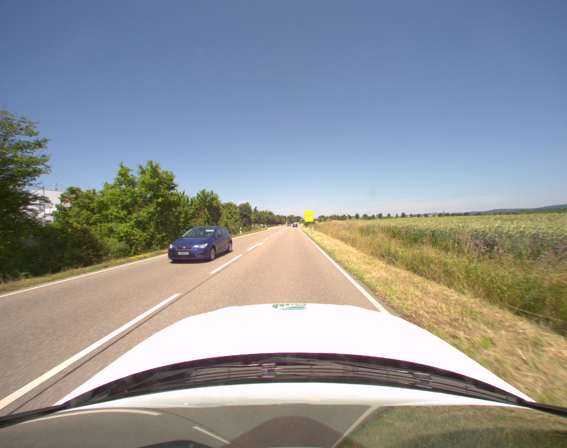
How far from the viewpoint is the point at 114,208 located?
12598 millimetres

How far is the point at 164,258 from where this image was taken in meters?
9.93

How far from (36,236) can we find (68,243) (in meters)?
0.98

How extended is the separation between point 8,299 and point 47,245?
510cm

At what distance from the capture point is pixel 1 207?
22.6ft

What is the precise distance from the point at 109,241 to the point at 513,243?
16315 mm

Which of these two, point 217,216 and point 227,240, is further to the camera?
point 217,216

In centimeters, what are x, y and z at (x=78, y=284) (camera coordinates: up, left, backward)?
(-156, 531, -565)

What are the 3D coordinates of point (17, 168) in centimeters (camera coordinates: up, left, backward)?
(184, 897, -734)

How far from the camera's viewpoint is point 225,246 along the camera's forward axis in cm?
1056

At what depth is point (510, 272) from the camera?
4212mm

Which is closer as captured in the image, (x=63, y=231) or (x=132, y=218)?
(x=63, y=231)

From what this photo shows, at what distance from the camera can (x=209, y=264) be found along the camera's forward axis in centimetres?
822

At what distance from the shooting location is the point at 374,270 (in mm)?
6595

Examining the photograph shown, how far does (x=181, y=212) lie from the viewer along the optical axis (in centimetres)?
2051

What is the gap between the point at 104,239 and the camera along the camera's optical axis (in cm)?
1029

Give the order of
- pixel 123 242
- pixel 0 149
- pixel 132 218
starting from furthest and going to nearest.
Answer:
pixel 132 218, pixel 123 242, pixel 0 149

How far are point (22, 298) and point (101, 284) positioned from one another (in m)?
1.26

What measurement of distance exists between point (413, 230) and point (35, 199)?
16.3 meters

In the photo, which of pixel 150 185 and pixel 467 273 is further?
pixel 150 185

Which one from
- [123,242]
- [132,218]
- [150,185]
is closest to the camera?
[123,242]

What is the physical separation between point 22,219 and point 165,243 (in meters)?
7.29

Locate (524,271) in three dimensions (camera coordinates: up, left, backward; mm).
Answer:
(-840, -4330, -3797)
